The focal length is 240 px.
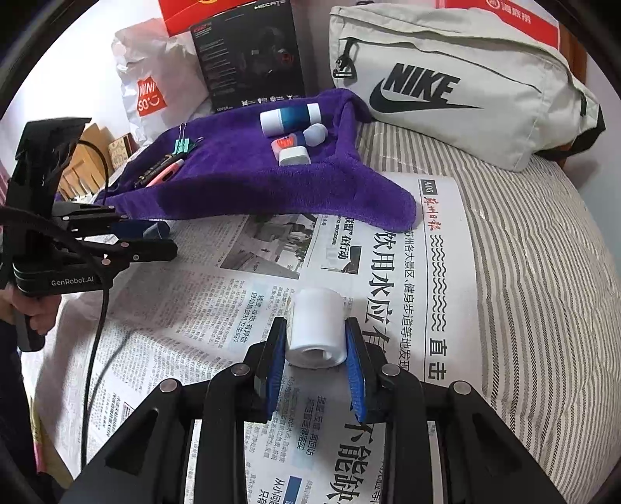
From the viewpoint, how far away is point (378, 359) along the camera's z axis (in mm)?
84

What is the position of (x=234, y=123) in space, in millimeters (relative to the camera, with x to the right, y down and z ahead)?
(-127, -220, 314)

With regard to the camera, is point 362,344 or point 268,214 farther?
point 268,214

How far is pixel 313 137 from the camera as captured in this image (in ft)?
0.77

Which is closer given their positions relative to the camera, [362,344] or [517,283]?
[362,344]

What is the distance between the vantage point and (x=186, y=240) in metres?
0.19

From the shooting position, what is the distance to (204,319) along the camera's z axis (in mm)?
140

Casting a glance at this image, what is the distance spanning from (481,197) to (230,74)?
47.0 cm

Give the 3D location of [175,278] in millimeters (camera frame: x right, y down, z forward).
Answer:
(-111, 12, 165)

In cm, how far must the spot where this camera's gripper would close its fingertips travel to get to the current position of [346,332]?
2.7

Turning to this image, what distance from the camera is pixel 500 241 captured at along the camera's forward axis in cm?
14.8

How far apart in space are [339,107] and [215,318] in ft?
0.93

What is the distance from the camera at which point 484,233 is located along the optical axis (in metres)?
0.15

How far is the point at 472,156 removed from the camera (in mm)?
225

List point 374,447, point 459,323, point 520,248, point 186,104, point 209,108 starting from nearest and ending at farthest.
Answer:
1. point 374,447
2. point 459,323
3. point 520,248
4. point 186,104
5. point 209,108

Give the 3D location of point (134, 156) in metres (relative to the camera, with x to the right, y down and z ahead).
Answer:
(-0.444, -0.263, 0.414)

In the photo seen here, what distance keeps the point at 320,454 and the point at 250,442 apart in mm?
36

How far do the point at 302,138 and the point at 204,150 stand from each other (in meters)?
0.17

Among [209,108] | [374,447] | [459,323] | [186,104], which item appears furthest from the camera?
[209,108]

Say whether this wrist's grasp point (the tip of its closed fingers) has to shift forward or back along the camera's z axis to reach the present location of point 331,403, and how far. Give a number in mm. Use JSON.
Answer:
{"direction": "back", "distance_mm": 28}

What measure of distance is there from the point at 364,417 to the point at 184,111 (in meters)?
0.56

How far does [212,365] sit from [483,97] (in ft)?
1.11

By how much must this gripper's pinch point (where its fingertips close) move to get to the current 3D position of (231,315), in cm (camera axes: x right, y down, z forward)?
(-5.3, -0.4, 1.1)

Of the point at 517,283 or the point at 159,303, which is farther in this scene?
the point at 159,303

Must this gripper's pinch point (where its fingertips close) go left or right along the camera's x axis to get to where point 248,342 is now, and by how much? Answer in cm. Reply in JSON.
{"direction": "left", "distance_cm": 3.9}

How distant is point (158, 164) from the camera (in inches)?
11.21

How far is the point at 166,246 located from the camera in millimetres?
166
